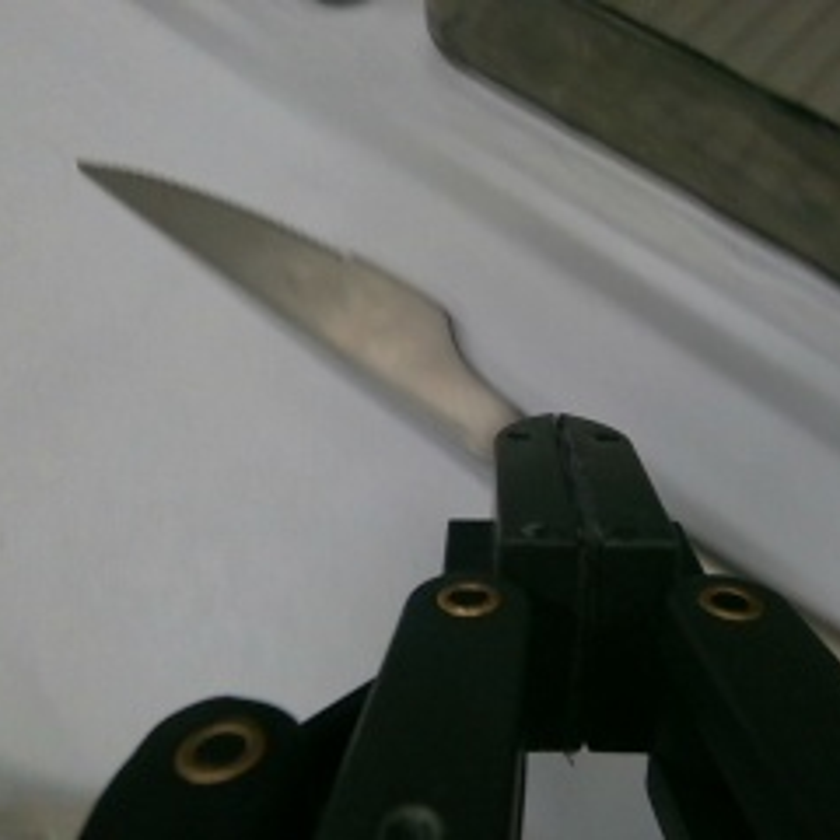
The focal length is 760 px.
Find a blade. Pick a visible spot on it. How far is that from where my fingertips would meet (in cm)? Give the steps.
Where the fingertips would meet: at (539, 464), depth ≈ 11.2 cm
Blade: at (369, 316), depth ≈ 14.9 cm
Ahead = object depth - fingertip depth = 14.9 - 11.2 = 3.7 cm
Right of the fingertips ≈ -3.0 cm
Down from the fingertips ≈ -2.7 cm
Total distance = √(ahead² + right² + down²) = √(3.7² + (-3.0)² + (-2.7)²) = 5.5 cm
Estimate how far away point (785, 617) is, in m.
0.067
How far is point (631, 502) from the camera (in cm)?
8.1
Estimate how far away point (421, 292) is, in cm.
15.1
